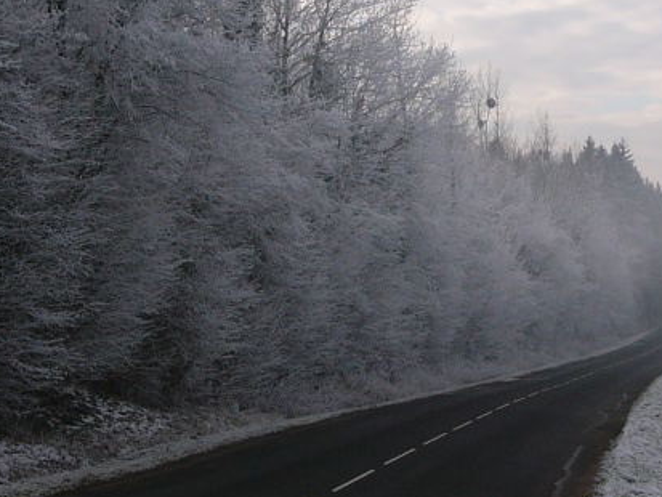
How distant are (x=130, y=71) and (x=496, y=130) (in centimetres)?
6170

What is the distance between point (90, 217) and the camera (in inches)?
740

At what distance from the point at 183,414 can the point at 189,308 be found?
2.49 meters

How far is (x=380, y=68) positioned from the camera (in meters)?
36.6

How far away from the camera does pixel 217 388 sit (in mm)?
27080

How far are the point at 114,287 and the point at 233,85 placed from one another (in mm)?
4659

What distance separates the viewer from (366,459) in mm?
18514

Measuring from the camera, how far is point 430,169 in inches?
1629

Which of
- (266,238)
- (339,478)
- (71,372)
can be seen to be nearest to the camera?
(339,478)

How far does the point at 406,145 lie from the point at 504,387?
11.1 metres

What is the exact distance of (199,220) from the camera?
78.0 feet

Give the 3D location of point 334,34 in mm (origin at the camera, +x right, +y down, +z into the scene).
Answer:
(120, -7550, 35423)

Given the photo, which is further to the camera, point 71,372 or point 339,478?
point 71,372

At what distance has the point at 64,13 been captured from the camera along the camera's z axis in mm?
19128

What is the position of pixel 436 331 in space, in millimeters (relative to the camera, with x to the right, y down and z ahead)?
(4821, 3743, 45830)

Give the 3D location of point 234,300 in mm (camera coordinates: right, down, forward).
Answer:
(-2379, 1288, 25276)

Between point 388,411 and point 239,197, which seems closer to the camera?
point 239,197

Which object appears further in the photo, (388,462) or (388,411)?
(388,411)

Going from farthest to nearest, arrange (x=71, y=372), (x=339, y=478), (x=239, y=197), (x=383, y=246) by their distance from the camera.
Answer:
(x=383, y=246) → (x=239, y=197) → (x=71, y=372) → (x=339, y=478)

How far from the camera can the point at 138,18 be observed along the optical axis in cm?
1872

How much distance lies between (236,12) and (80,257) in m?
7.87

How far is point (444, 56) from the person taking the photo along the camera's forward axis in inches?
1587

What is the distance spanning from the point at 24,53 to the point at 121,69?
172 centimetres
